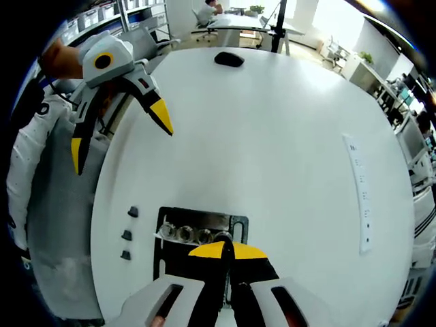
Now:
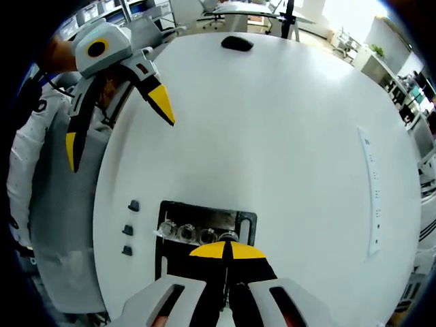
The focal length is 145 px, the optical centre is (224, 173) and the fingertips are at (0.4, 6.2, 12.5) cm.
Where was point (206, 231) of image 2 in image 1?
[203, 232]
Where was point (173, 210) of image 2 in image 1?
[171, 214]
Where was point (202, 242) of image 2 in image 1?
[200, 242]
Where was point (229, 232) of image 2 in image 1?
[224, 232]
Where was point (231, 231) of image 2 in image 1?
[226, 231]
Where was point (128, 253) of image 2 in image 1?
[126, 257]
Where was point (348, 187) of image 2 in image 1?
[337, 189]
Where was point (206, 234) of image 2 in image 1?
[202, 234]
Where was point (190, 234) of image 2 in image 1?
[188, 235]
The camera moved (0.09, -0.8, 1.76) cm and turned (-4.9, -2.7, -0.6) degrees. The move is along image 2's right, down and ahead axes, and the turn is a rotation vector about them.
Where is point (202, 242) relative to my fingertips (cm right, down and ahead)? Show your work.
Same point in image 1: (200, 242)
Lens distortion: small
Without the rotation = (200, 242) rotated by (4.9, 2.7, 0.6) degrees = (207, 227)
Parallax in y = 227 - 242 = -15 px
Pixels from centre = 227 - 173 = 54 px
Depth = (focal length × move down - pixels from centre × move ahead) / parallax = (145 × (-0.8) - 54 × 1.76) / (-15) = (-116 - 95.04) / (-15) = -211.04 / (-15) = 14.1 cm
Right of the camera ≈ -2.4 cm
Down from the camera ≈ 7.3 cm
From the fingertips = (right, down, depth) - fingertips = (-2.4, 7.3, 14.1) - (0.4, 6.2, 12.5) = (-2.8, 1.1, 1.6) cm
Between the fingers? no
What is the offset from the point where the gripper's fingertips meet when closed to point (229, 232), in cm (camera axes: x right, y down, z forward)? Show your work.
Same point in image 1: (224, 232)
Lens distortion: small
Without the rotation = (224, 232) rotated by (4.9, 2.7, 0.6) degrees = (230, 218)
Parallax in y = 218 - 232 = -14 px
Pixels from centre = 218 - 173 = 45 px
Depth = (focal length × move down - pixels from centre × move ahead) / parallax = (145 × (-0.8) - 45 × 1.76) / (-14) = (-116 - 79.2) / (-14) = -195.2 / (-14) = 13.9 cm
Right of the camera ≈ 0.5 cm
Down from the camera ≈ 6.0 cm
From the fingertips = (right, down, depth) - fingertips = (0.5, 6.0, 13.9) - (0.4, 6.2, 12.5) = (0.1, -0.2, 1.4) cm
Between the fingers? maybe
